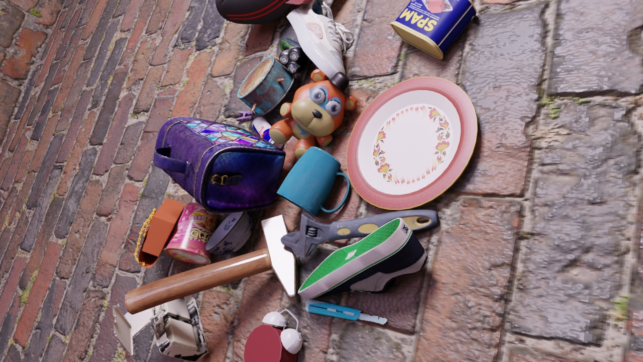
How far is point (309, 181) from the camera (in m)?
0.761
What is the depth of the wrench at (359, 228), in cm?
72.9
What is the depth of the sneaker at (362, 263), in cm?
69.1
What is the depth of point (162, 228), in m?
0.966
